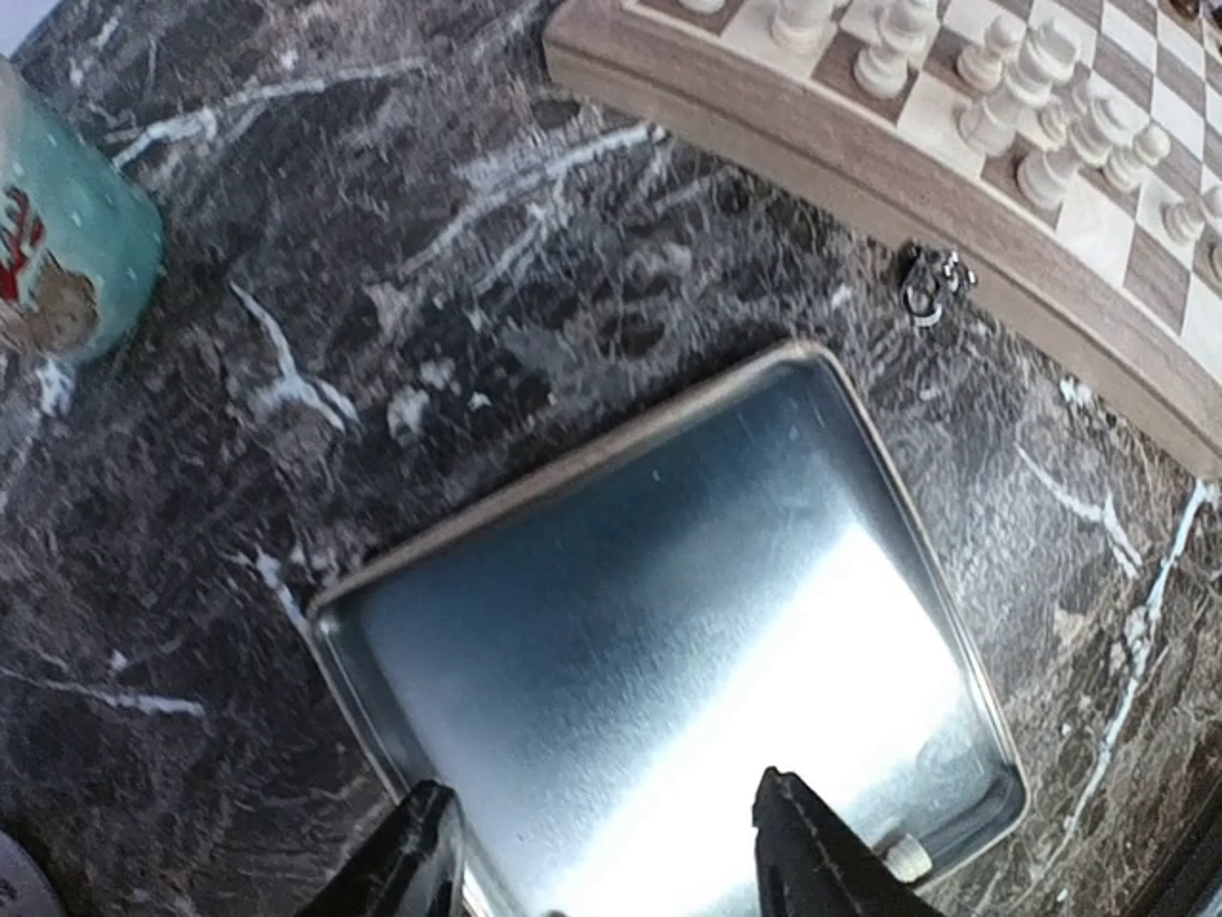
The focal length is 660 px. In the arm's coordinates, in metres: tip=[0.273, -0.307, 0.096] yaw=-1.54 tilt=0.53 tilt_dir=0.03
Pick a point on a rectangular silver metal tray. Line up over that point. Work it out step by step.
Rectangular silver metal tray: at (701, 602)
Going straight down, the gripper lands at: (608, 687)
Offset right in the image ~ 0.027 m
Offset up in the image ~ 0.024 m
Image right, in the arm's axes = (cos(yaw), sin(yaw)) = (cos(-1.54), sin(-1.54)) = (0.031, -1.000)
Image up, in the arm's axes = (-sin(yaw), cos(yaw)) = (1.000, 0.031)
Move = offset right * image right + offset up * image up = 0.027 * (0.031, -1.000) + 0.024 * (1.000, 0.031) = (0.025, -0.026) m
New position = tip + move = (0.273, -0.307) + (0.025, -0.026) = (0.298, -0.333) m
Length of the move = sqrt(0.025**2 + (-0.026)**2) = 0.036 m
Already lined up (within 0.02 m)? 0.036 >= 0.02, so no
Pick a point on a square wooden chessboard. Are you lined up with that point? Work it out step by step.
Square wooden chessboard: at (1089, 277)
Going straight down, the gripper lands at: (608, 687)
Offset right in the image ~ 0.155 m
Offset up in the image ~ 0.115 m
Image right, in the arm's axes = (cos(yaw), sin(yaw)) = (cos(-1.54), sin(-1.54)) = (0.031, -1.000)
Image up, in the arm's axes = (-sin(yaw), cos(yaw)) = (1.000, 0.031)
Move = offset right * image right + offset up * image up = 0.155 * (0.031, -1.000) + 0.115 * (1.000, 0.031) = (0.120, -0.151) m
New position = tip + move = (0.273, -0.307) + (0.120, -0.151) = (0.393, -0.458) m
Length of the move = sqrt(0.120**2 + (-0.151)**2) = 0.193 m
Lined up (within 0.02 m)? 0.193 >= 0.02, so no
